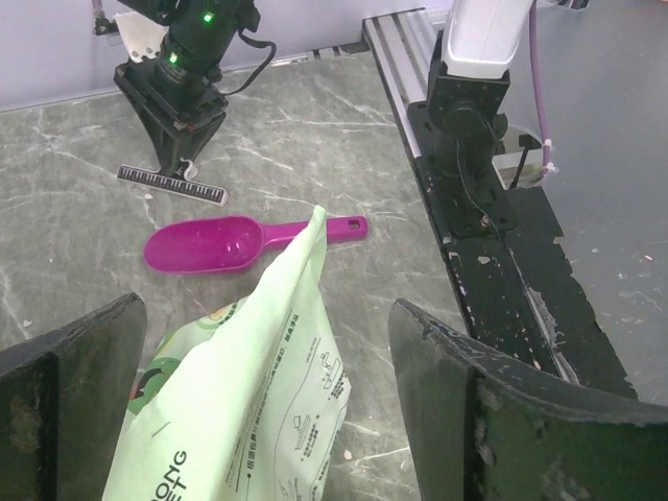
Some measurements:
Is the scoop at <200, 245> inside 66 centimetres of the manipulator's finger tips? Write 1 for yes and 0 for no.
1
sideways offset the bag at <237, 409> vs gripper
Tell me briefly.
Around 1.9 centimetres to the left.
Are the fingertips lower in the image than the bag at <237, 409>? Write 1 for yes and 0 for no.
0.
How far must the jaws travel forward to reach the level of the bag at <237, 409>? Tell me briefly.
0.5 centimetres forward.
